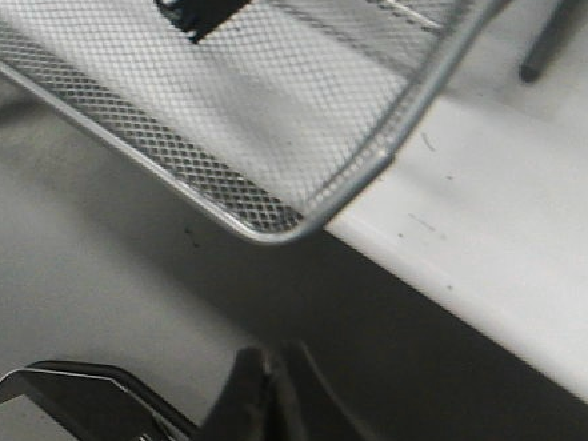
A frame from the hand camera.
How far does the camera sit from the point at [376, 352]?
1. 201 cm
2. 101 cm
3. 283 cm
4. 142 cm
Answer: 2
Along the viewing direction, how far away is the point at [114, 297]?
1. 324 cm
2. 558 cm
3. 188 cm
4. 109 cm
Answer: 4
How far is the point at [200, 367] from where the picture was taken?
1. 104 cm
2. 165 cm
Answer: 1
Which is at less depth: the point at [366, 84] or the point at [62, 420]?
1. the point at [62, 420]
2. the point at [366, 84]
Answer: 2
Say the depth of the point at [362, 416].
1. 36 cm
2. 60 cm
3. 98 cm
4. 162 cm
Answer: 3
